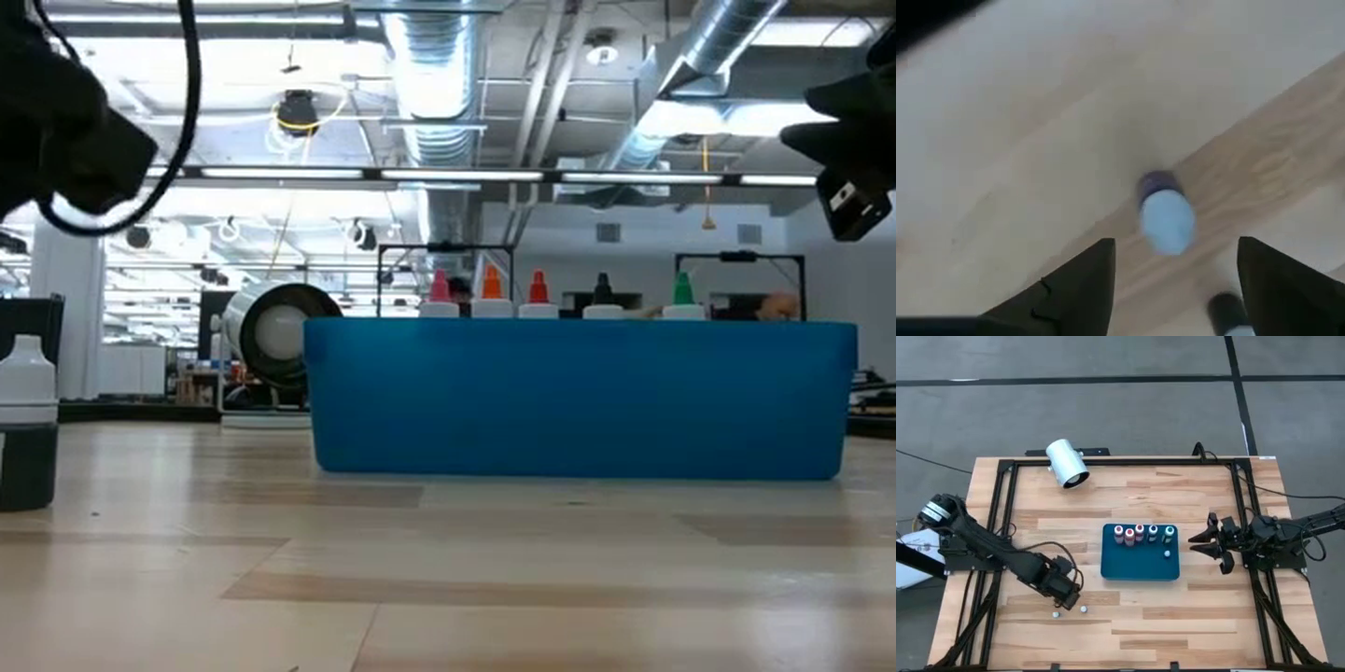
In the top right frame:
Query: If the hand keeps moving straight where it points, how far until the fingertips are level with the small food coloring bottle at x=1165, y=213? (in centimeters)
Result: 0.8 centimeters.
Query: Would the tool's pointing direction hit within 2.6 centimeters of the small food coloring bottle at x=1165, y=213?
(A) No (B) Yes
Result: (B)
